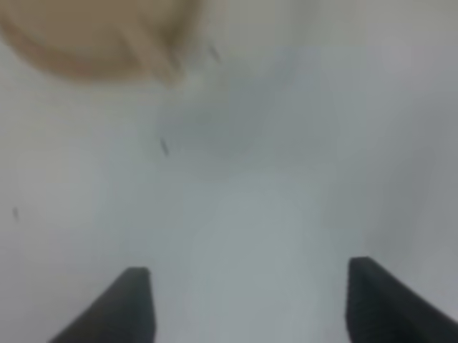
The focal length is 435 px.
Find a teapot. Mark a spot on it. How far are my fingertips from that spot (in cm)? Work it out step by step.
Where the fingertips would meet: at (239, 280), depth ~ 12.0 cm
Teapot: at (100, 35), depth ~ 22.8 cm
Forward = object depth - fingertip depth = 22.8 - 12.0 = 10.8 cm
Right of the fingertips ~ -7.0 cm
Down from the fingertips ~ -10.1 cm
Total distance = sqrt(forward**2 + right**2 + down**2) = sqrt(10.8**2 + (-7.0)**2 + (-10.1)**2) = 16.4 cm
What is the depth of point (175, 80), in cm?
23.8
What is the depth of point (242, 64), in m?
0.241
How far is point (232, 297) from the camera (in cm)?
25.7
